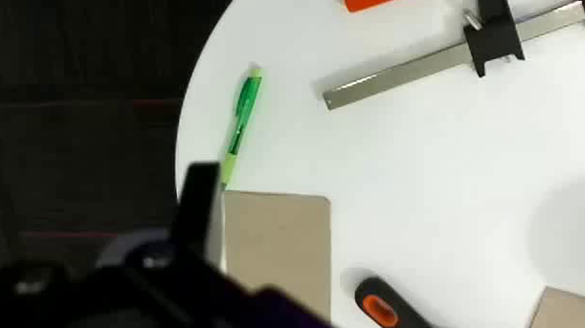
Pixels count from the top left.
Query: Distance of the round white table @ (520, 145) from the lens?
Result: 63.4 centimetres.
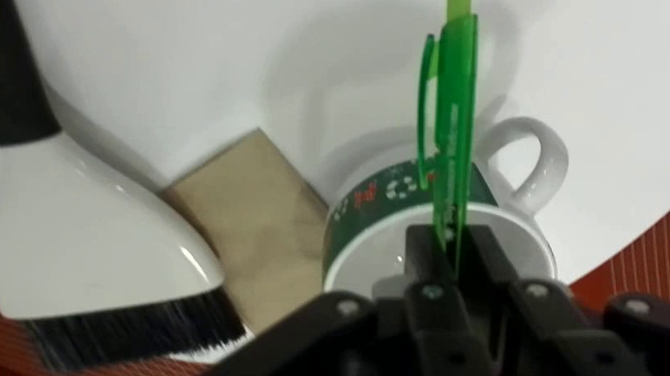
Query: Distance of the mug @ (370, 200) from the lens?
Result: 29.3 centimetres.
